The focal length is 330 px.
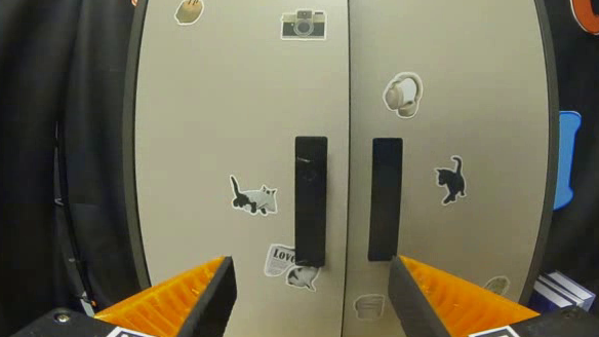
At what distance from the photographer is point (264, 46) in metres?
0.307

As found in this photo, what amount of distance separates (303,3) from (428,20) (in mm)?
134

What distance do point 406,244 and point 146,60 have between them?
1.198 feet

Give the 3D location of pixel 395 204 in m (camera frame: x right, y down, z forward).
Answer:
(0.095, 0.044, 0.319)

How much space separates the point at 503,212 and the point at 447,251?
7.7cm

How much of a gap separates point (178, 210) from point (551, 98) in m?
0.437

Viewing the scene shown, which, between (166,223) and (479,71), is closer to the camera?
(479,71)

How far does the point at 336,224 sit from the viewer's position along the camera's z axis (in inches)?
12.68

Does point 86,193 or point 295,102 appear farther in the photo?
point 86,193

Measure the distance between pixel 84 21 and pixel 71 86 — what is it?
20.5cm

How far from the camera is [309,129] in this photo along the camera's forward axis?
312mm

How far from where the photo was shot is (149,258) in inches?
14.02

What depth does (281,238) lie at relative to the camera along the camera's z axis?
1.086 feet

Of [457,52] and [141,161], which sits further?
[141,161]

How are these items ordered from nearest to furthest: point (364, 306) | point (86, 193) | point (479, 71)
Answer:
1. point (479, 71)
2. point (364, 306)
3. point (86, 193)

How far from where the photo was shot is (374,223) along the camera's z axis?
32.3 centimetres

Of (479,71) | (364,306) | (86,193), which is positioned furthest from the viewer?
(86,193)

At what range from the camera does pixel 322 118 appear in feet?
1.013

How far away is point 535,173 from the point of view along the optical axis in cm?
29.4

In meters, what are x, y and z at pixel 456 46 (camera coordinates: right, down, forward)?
(0.165, -0.139, 0.290)

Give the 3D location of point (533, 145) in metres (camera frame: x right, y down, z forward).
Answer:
(0.255, -0.018, 0.292)

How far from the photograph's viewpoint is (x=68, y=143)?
0.686 meters

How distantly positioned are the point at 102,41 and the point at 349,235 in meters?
0.802
